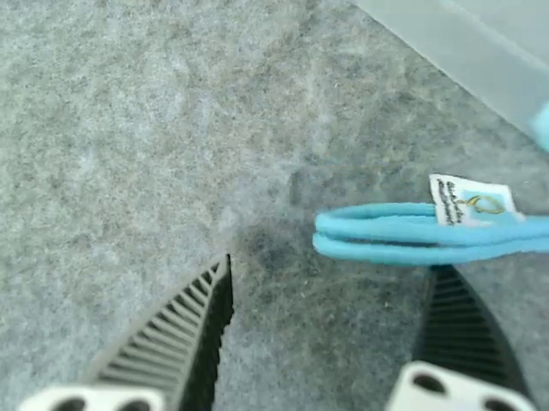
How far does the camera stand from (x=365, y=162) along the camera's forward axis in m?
0.162

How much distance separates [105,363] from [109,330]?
0.080 metres

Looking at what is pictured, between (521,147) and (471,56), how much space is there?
47 millimetres

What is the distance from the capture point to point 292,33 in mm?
187

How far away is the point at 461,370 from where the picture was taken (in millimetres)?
83

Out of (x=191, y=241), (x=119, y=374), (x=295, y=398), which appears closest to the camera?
(x=119, y=374)

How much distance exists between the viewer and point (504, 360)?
0.275 feet

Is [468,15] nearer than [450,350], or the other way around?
[450,350]

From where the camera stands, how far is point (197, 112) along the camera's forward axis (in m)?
0.180

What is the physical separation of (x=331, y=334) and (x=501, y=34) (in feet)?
0.495

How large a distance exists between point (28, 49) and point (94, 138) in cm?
7.3

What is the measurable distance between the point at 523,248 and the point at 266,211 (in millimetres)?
93

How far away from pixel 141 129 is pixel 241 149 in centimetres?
5.0

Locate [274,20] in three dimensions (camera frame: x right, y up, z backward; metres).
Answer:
(0.001, 0.092, -0.191)

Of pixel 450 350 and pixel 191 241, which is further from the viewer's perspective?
pixel 191 241

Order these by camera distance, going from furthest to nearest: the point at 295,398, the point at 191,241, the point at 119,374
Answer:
the point at 191,241 → the point at 295,398 → the point at 119,374

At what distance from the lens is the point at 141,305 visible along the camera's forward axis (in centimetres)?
15.7

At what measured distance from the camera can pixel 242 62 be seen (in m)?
0.186

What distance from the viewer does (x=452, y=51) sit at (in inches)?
6.82

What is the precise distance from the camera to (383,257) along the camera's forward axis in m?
0.134

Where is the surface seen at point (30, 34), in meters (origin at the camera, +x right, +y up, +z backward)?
(-0.131, 0.093, -0.209)

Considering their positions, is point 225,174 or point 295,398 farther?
point 225,174

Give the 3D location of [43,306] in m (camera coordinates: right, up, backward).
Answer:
(-0.096, -0.042, -0.162)
